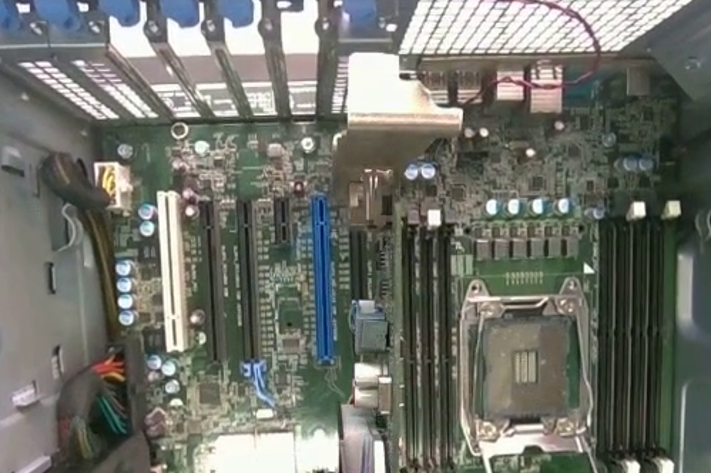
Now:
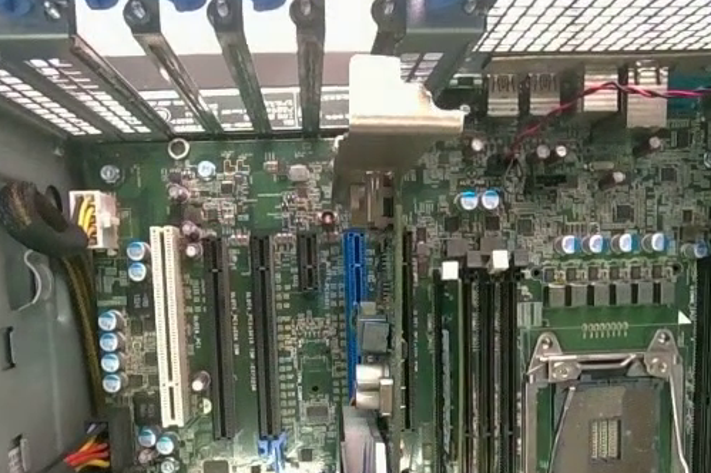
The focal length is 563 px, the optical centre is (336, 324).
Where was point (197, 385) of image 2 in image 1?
[194, 319]
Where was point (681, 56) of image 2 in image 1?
[570, 57]
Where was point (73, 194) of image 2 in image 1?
[97, 165]
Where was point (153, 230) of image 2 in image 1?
[159, 194]
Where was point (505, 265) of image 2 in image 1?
[438, 222]
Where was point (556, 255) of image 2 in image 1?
[483, 217]
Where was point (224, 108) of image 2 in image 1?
[215, 99]
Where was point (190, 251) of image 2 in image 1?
[188, 211]
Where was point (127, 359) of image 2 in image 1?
[138, 300]
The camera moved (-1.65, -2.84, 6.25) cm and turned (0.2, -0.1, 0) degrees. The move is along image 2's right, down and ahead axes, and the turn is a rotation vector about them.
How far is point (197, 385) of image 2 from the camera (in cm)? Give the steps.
In image 1: (194, 319)
Lens distortion: small
Without the rotation = (194, 319) rotated by (-0.2, 0.1, 0) degrees = (195, 321)
Disparity in y = 321 − 385 = -64 px
Pixels from centre = 321 − 324 = -3 px
Depth = (focal length × move down − pixels from centre × move ahead) / disparity = (563 × (-2.84) − (-3) × 6.25) / (-64) = (-1598.92 − (-18.75)) / (-64) = -1580.17 / (-64) = 24.7 cm
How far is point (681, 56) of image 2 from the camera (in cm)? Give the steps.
In image 1: (570, 57)
Lens distortion: small
Without the rotation = (570, 57) rotated by (-0.2, 0.1, 0) degrees = (571, 59)
Disparity in x = 571 − 681 = -110 px
Pixels from centre = 571 − 336 = 235 px
Depth = (focal length × move right − pixels from centre × move ahead) / disparity = (563 × (-1.65) − 235 × 6.25) / (-110) = (-928.95 − 1468.75) / (-110) = -2397.7 / (-110) = 21.8 cm
